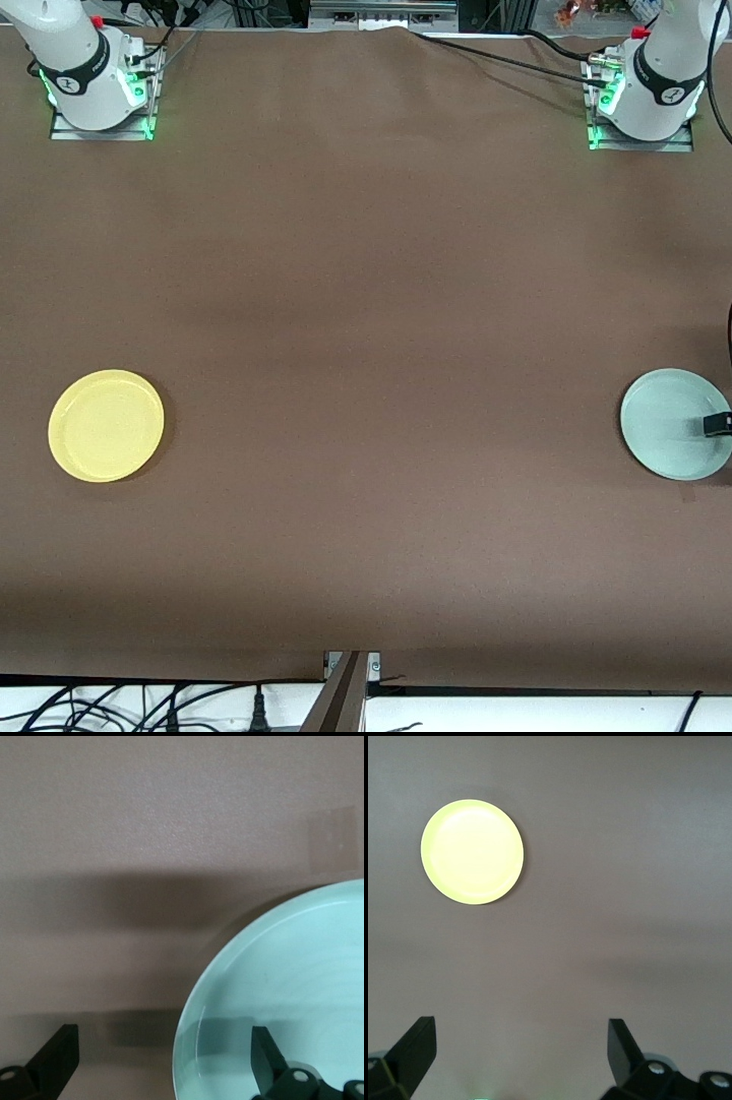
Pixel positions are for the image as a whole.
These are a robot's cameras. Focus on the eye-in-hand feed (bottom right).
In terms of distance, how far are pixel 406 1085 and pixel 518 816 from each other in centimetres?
48.1

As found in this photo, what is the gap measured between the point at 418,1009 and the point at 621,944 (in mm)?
441

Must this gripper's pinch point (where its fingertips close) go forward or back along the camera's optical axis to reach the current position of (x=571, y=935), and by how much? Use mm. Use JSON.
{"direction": "forward", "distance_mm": 414}

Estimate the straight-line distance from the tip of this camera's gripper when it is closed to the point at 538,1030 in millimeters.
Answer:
494

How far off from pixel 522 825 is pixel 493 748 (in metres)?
0.138

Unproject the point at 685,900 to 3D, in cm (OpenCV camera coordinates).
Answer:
(25.9, -3.4, 56.6)

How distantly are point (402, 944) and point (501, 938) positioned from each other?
0.650 feet

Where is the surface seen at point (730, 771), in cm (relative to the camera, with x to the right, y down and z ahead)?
(31.6, -25.6, 51.7)

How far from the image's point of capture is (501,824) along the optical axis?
524mm

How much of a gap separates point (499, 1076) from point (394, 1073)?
61.6cm

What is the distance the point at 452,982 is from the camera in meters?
0.596

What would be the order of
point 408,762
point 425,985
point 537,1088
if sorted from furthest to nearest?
1. point 537,1088
2. point 425,985
3. point 408,762

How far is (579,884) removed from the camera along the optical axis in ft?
1.825

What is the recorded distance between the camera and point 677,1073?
10.3 centimetres

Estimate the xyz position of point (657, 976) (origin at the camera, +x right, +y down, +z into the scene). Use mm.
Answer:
(218, 120, 600)

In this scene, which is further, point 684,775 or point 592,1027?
point 592,1027

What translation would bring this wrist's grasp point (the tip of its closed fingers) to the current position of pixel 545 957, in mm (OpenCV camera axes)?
(5, 19, 424)

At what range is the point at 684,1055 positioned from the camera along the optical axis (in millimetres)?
641

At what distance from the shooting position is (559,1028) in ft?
2.042

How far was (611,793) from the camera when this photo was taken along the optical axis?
0.521 m

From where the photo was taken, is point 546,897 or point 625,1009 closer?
point 546,897

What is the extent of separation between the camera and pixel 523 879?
0.553 metres

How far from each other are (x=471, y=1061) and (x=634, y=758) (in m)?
0.685

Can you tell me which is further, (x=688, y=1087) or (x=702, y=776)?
(x=702, y=776)

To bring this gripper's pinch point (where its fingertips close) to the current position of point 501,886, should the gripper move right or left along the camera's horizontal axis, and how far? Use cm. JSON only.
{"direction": "left", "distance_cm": 7.6}

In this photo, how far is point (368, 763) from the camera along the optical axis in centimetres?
50.3

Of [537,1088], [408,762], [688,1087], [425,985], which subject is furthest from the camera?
[537,1088]
